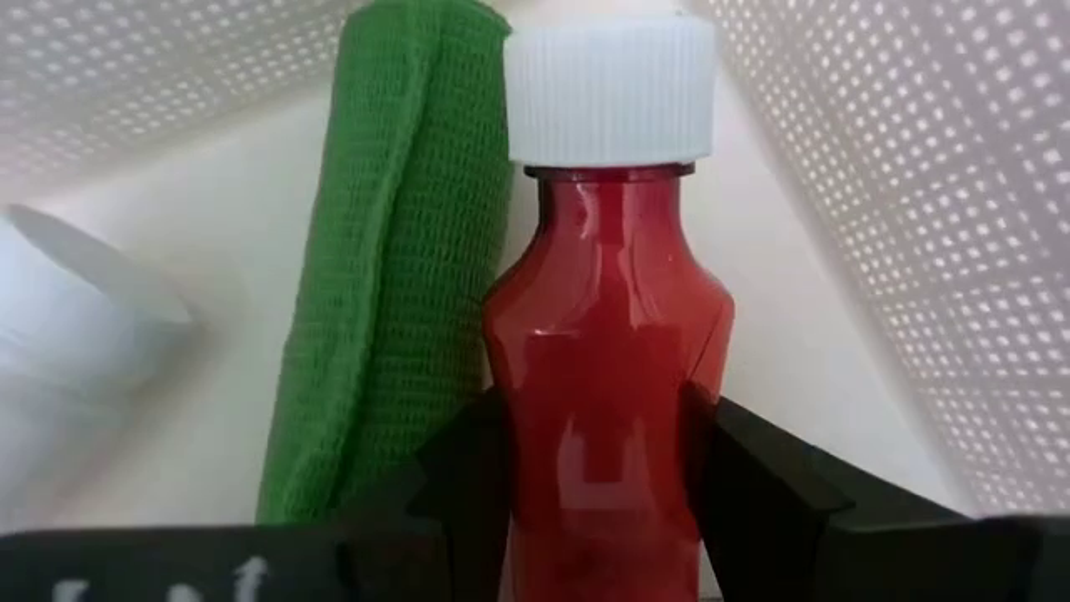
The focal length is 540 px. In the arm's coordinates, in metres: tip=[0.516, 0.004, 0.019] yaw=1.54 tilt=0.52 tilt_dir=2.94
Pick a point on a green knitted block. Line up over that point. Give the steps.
Green knitted block: at (393, 270)
Where the gripper would land: (589, 401)
Offset right in the picture ≈ -0.037 m
Offset up in the picture ≈ 0.023 m
Picture right, in the arm's axes = (cos(yaw), sin(yaw)) = (cos(1.54), sin(1.54)) = (0.031, 1.000)
Picture up, in the arm's axes = (-sin(yaw), cos(yaw)) = (-1.000, 0.031)
Move = offset right * picture right + offset up * picture up = -0.037 * (0.031, 1.000) + 0.023 * (-1.000, 0.031) = (-0.024, -0.036) m
Target = tip + move = (0.516, 0.004) + (-0.024, -0.036) = (0.492, -0.032) m
Distance to move = sqrt((-0.024)^2 + (-0.036)^2) = 0.043 m
Lined up before the move (within 0.02 m)? 0.043 >= 0.02, so no
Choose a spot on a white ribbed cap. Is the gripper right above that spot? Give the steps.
White ribbed cap: at (609, 94)
Where the gripper would land: (589, 401)
Offset right in the picture ≈ -0.005 m, after correcting for the viewing angle (in raw pixels, the point is right of the landing spot)
Offset up in the picture ≈ 0.040 m
Picture right, in the arm's axes = (cos(yaw), sin(yaw)) = (cos(1.54), sin(1.54)) = (0.031, 1.000)
Picture up, in the arm's axes = (-sin(yaw), cos(yaw)) = (-1.000, 0.031)
Move = offset right * picture right + offset up * picture up = -0.005 * (0.031, 1.000) + 0.040 * (-1.000, 0.031) = (-0.040, -0.004) m
Target = tip + move = (0.516, 0.004) + (-0.040, -0.004) = (0.476, 0.000) m
Distance to move = sqrt((-0.040)^2 + (-0.004)^2) = 0.040 m
Lined up (within 0.02 m)? 0.040 >= 0.02, so no
